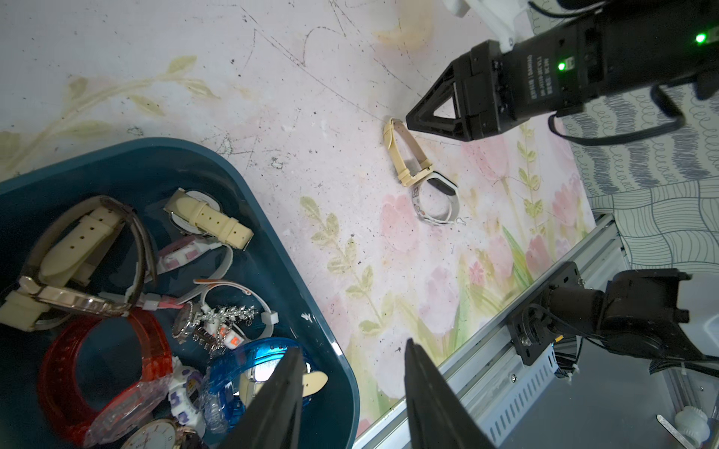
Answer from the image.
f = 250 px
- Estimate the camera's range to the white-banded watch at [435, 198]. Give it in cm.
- Around 33.4 centimetres.
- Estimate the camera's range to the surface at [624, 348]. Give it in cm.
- Around 29.1 centimetres.
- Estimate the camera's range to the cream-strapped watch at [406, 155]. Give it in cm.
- Around 31.8 centimetres.
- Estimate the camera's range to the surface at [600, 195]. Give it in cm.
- Around 55.7 centimetres.
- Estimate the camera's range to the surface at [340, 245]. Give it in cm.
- Around 26.8 centimetres.
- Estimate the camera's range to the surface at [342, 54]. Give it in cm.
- Around 29.9 centimetres.
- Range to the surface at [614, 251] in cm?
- Around 53.0 centimetres.
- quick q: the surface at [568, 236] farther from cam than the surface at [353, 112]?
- Yes.
